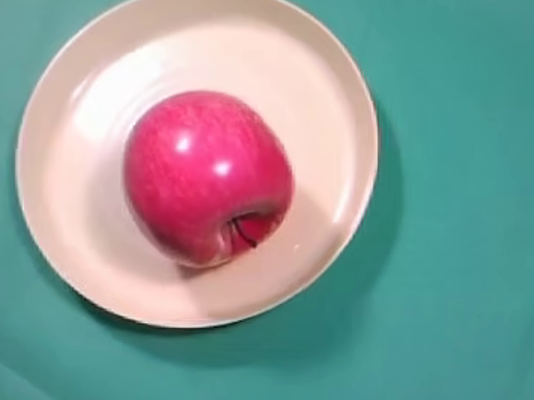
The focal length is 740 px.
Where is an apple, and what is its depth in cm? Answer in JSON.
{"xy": [209, 176], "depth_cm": 30.2}
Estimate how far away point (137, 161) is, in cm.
31.4
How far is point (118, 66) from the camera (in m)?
0.400
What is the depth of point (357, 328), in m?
0.360
